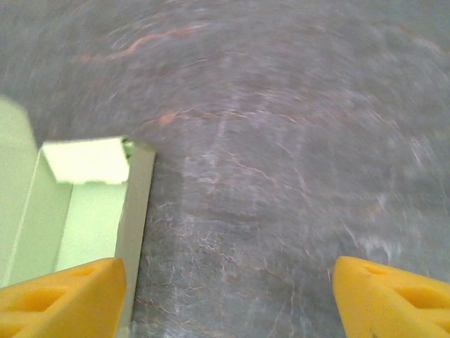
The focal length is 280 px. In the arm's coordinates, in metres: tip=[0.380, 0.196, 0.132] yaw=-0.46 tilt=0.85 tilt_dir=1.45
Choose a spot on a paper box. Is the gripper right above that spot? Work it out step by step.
Paper box: pixel (74, 196)
Where the gripper would land: (285, 265)
Offset right in the image ~ -0.213 m
Offset up in the image ~ 0.067 m
Image right, in the arm's axes = (cos(yaw), sin(yaw)) = (cos(-0.46), sin(-0.46)) = (0.896, -0.444)
Image up, in the arm's axes = (-sin(yaw), cos(yaw)) = (0.444, 0.896)
Move = offset right * image right + offset up * image up = -0.213 * (0.896, -0.444) + 0.067 * (0.444, 0.896) = (-0.161, 0.155) m
Goal = tip + move = (0.380, 0.196) + (-0.161, 0.155) = (0.219, 0.351) m
Distance to move = sqrt((-0.161)**2 + 0.155**2) = 0.223 m
Lined up (within 0.02 m)? 0.223 >= 0.02, so no
